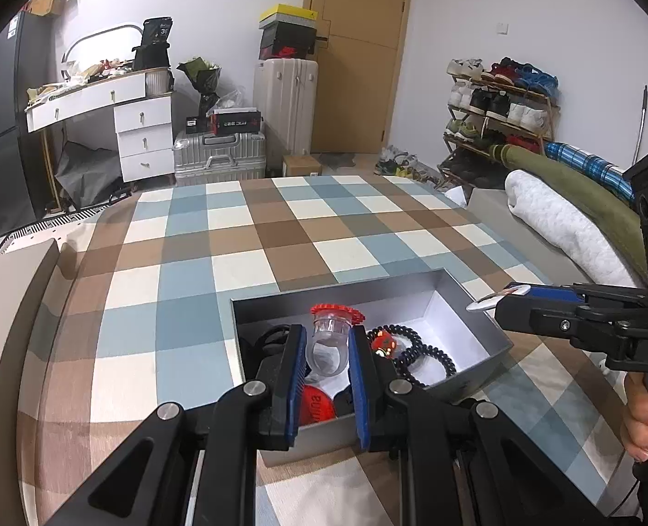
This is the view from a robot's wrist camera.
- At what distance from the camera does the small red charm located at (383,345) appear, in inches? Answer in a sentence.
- In camera coordinates, the small red charm located at (383,345) has a depth of 8.6 in.
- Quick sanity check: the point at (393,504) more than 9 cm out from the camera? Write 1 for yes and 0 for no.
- 1
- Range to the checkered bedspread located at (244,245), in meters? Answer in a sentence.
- The estimated depth of the checkered bedspread located at (244,245) from the camera is 0.342 m.
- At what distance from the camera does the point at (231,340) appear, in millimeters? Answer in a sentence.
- Relative to the camera, the point at (231,340) sits at a depth of 227 mm.
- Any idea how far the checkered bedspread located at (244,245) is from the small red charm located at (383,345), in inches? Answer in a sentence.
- The actual distance between the checkered bedspread located at (244,245) and the small red charm located at (383,345) is close to 8.3 in.
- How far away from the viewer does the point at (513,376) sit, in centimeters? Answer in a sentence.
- From the viewpoint of this photo, the point at (513,376) is 21.5 cm away.
